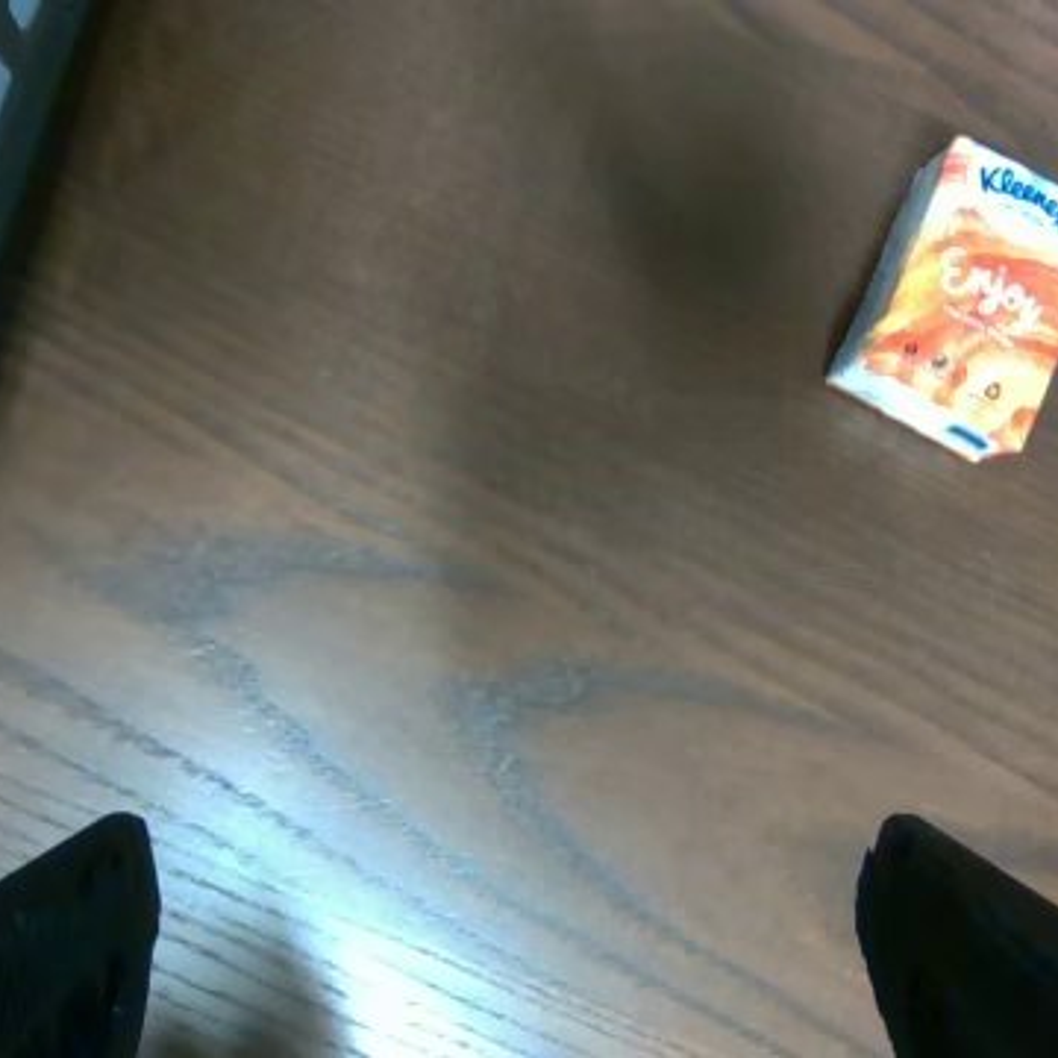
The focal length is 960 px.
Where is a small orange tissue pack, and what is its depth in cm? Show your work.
Position in the image: (956, 339)
Edge pixels: (918, 430), (1030, 171)
Size in the image = √((1030 - 918)² + (430 - 171)²) = 282 px
True size ≈ 7.5 cm
Distance = focal length · true size / size in the image = 960 · 7.5 / 282 = 25.5 cm
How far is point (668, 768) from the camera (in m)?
0.26
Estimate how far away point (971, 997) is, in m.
0.07
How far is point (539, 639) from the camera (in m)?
0.27
